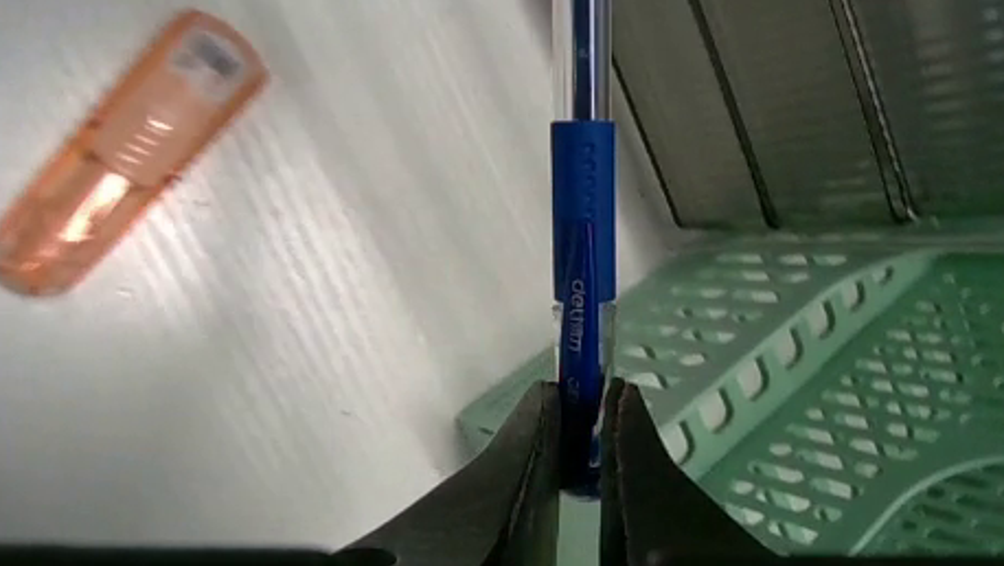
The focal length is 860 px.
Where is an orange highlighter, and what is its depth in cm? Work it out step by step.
Pixel: (198, 73)
Edge pixels: (1, 282), (236, 33)
Span in pixels = √((236 - 1)² + (282 - 33)²) = 342 px
Actual span ≈ 8.7 cm
Distance from the camera = focal length · actual span / span in pixels = 860 · 8.7 / 342 = 21.9 cm
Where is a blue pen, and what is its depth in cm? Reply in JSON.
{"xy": [584, 134], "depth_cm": 13.4}
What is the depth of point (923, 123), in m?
0.23
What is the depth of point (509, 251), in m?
0.30
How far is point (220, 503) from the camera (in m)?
0.24
